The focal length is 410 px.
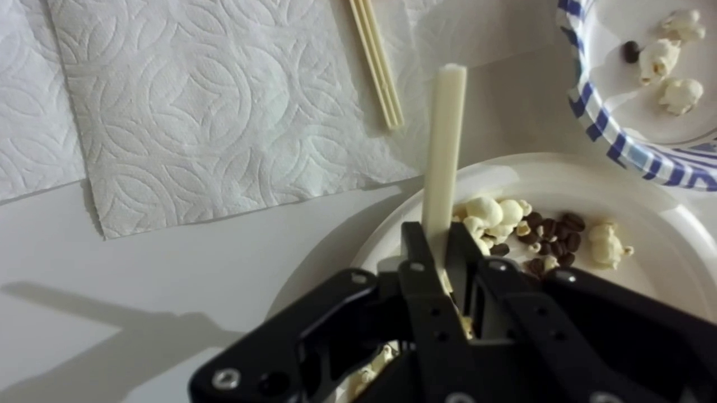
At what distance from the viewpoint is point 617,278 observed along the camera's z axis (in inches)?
8.76

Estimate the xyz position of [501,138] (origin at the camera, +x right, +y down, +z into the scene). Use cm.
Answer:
(7.5, -3.6, 22.0)

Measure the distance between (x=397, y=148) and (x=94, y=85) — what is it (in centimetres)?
15.9

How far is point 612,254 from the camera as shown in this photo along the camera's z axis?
21.3 cm

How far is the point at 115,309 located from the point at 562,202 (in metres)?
0.243

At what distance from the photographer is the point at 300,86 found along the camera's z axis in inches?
8.47

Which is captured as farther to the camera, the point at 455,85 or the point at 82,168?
the point at 82,168

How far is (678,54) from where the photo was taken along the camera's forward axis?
20.8 centimetres

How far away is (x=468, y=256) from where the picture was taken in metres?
0.140

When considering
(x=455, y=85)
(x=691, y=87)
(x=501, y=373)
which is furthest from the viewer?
(x=691, y=87)

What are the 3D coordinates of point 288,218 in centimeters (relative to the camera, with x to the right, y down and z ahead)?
(-4.0, 0.7, 22.0)

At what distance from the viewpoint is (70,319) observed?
0.220 metres

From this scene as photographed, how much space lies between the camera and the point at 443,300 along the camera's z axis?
103 millimetres

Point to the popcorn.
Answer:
(486, 211)

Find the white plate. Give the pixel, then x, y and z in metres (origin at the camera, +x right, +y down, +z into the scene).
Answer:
(661, 257), at (0.161, 0.028, 0.221)

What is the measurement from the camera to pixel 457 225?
0.163 meters

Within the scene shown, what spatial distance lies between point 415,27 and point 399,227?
0.105m

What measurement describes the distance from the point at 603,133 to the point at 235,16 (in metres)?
0.188

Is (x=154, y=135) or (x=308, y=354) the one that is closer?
(x=308, y=354)
